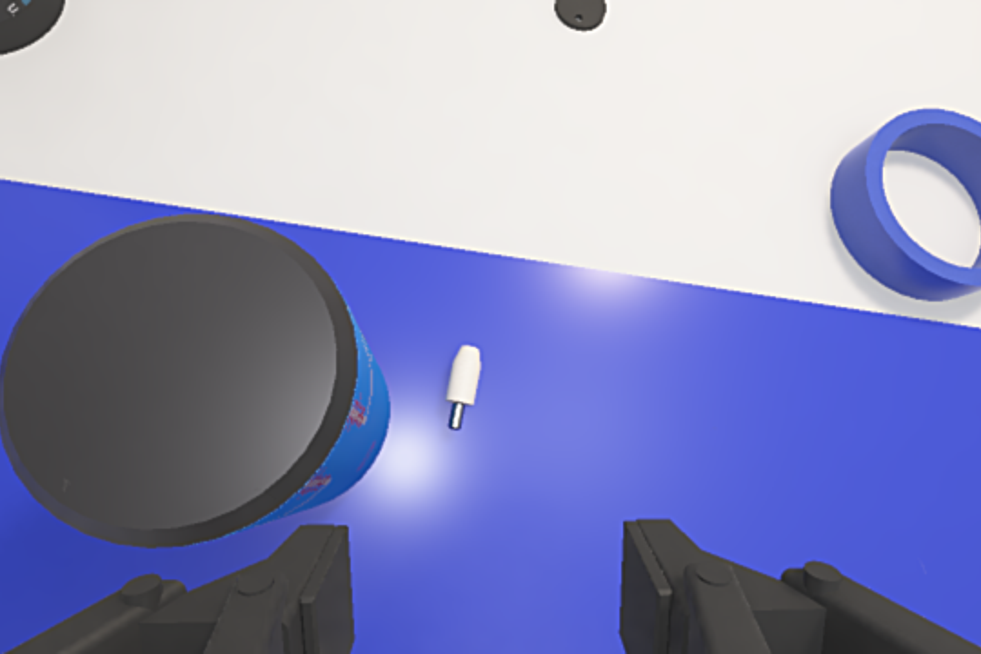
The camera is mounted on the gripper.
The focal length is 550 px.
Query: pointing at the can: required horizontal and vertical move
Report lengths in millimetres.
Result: Left by 63 mm, then up by 28 mm
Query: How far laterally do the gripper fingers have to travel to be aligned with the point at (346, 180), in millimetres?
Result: Left by 64 mm
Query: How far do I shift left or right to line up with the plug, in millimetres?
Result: Left by 9 mm
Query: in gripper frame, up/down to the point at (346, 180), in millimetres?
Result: Up by 82 mm
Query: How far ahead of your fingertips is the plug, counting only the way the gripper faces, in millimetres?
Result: 127 mm
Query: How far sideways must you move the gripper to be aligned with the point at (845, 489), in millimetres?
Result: Right by 159 mm
